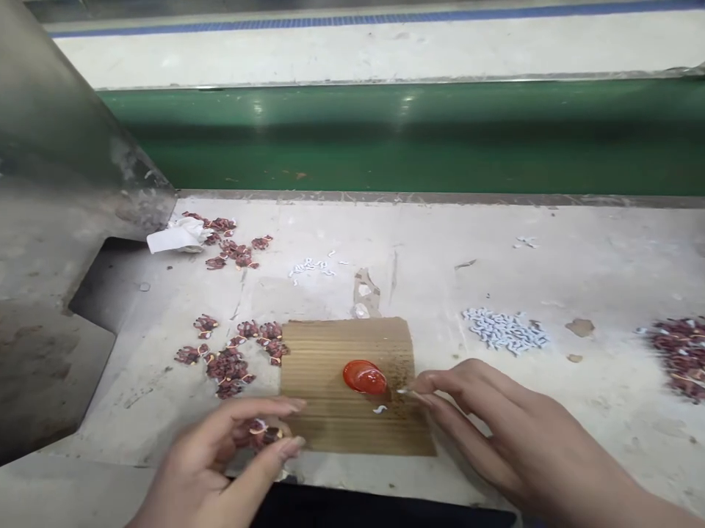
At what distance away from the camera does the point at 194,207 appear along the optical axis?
11.83 inches

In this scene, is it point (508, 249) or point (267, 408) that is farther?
point (508, 249)

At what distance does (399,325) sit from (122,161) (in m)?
0.387

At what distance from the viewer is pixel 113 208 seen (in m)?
0.183

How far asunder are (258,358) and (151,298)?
0.166 metres

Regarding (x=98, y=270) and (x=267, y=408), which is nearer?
(x=267, y=408)

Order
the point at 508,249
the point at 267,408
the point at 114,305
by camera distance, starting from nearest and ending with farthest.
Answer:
the point at 267,408, the point at 114,305, the point at 508,249

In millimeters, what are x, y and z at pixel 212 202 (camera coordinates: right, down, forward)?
(-207, -126, 312)

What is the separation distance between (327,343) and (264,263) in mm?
149

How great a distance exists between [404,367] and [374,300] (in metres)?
0.094

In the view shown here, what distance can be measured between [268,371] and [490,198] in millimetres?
432

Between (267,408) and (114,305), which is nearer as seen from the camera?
(267,408)

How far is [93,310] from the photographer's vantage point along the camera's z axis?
208mm

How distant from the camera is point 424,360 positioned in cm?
27.6

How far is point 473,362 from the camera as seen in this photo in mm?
199

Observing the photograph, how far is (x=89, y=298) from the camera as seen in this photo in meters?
0.212

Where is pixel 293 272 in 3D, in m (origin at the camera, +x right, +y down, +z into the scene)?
(-0.073, 0.014, 0.288)

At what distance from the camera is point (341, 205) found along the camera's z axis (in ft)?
1.157

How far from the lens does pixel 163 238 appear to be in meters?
0.218

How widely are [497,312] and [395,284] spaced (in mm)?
116

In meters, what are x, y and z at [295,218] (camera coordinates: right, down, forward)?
(-0.081, -0.087, 0.329)

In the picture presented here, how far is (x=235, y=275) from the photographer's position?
271 mm

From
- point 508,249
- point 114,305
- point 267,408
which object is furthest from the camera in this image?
point 508,249
